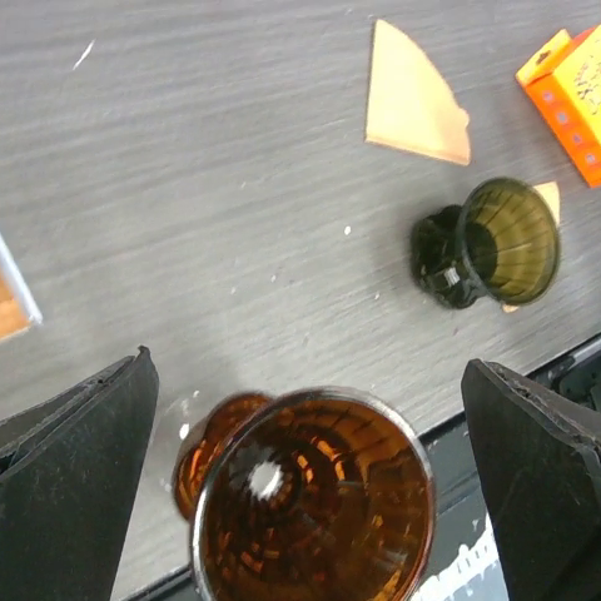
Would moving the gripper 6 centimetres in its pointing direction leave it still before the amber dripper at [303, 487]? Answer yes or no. no
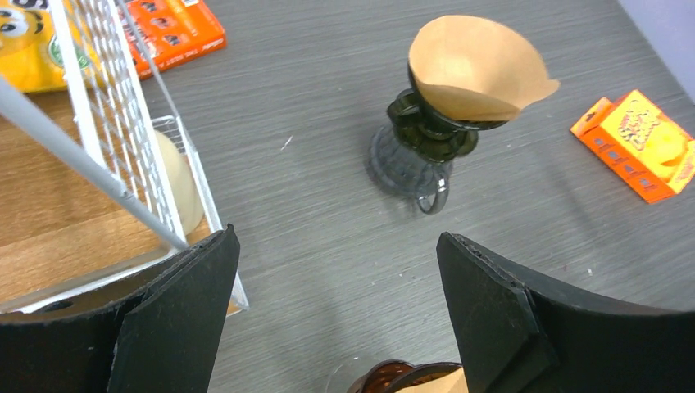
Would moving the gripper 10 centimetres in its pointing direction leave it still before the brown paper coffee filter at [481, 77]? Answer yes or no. yes
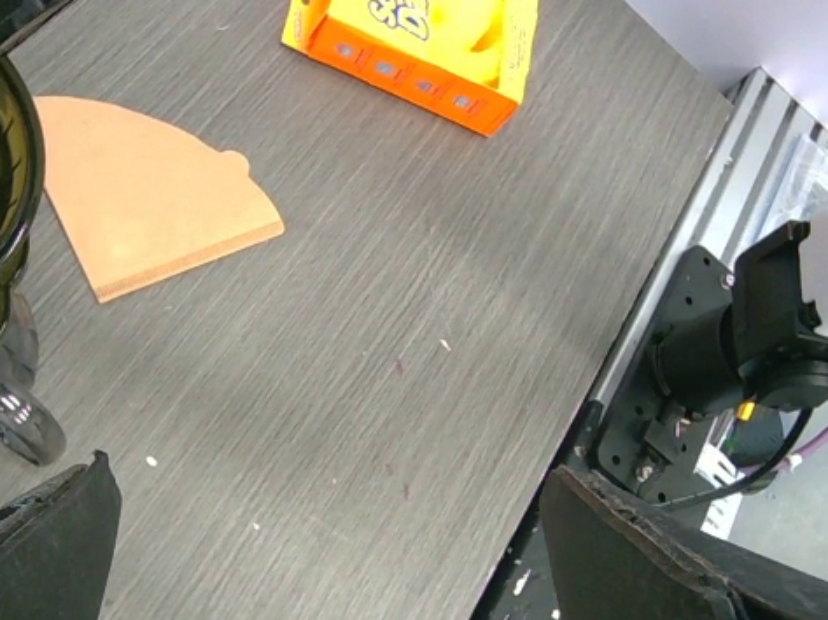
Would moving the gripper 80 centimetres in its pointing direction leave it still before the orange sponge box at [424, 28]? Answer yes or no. no
